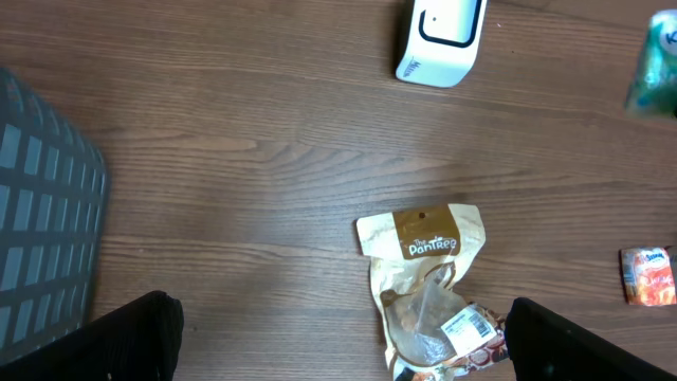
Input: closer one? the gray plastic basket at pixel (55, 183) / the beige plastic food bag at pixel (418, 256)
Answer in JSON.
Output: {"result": "gray plastic basket"}
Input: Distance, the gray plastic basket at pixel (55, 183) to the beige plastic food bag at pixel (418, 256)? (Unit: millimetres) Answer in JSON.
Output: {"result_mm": 348}
